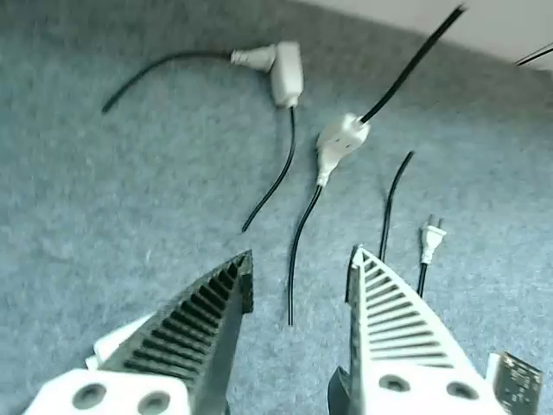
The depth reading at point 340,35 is 44.5 centimeters.
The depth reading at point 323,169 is 38.3 centimeters.
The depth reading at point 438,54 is 51.2 centimeters.
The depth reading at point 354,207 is 40.4 centimeters.
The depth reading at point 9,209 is 27.7 centimeters.
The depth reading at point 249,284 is 12.5 centimeters.
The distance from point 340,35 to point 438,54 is 15.3 centimeters.
